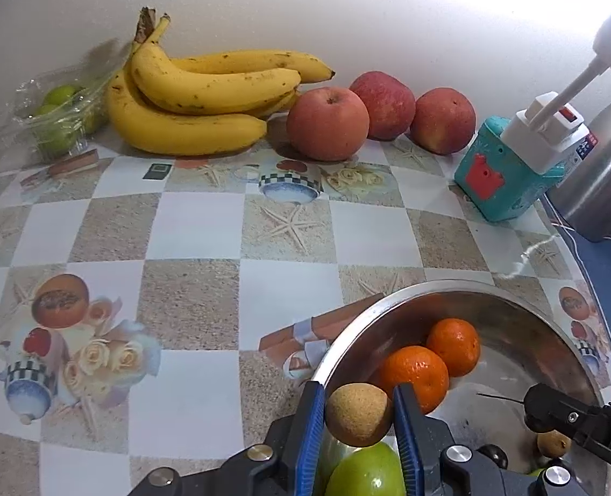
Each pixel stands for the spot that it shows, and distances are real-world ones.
Q: How far is the spot at <290, 372> to the spot at <244, 90>?
A: Around 218 mm, point to point.
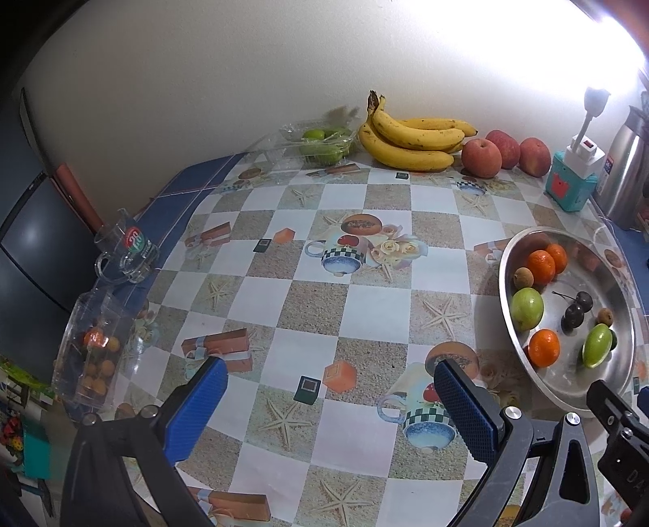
Q: How far is the spot at <311, 411> to the spot at <349, 470>?
A: Around 63 mm, point to point.
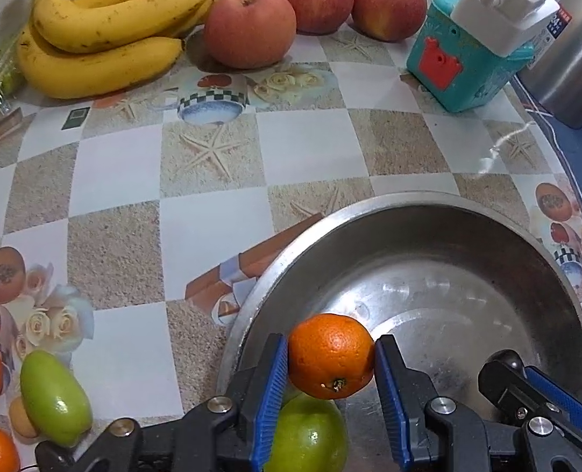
Q: How far is the spot at <351, 342> to the spot at <272, 99>?
A: Around 182 mm, point to point.
